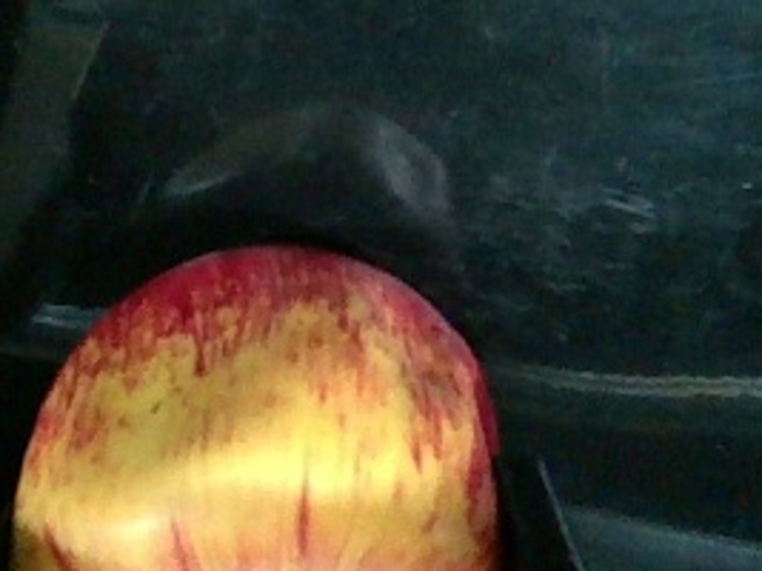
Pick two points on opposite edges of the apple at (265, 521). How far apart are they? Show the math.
Real span ≈ 5.6 cm
Endpoints: (15, 521), (498, 521)
Span in pixels = 498 - 15 = 483 px
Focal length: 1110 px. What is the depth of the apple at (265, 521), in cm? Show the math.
Depth = focal length × real span / span in pixels = 1110 × 5.6 / 483 = 12.9 cm
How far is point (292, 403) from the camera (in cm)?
12.7
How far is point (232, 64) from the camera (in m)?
0.17
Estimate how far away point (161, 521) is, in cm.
12.0
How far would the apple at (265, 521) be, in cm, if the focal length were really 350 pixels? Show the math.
Depth = focal length × real span / span in pixels = 350 × 5.6 / 483 = 4.1 cm
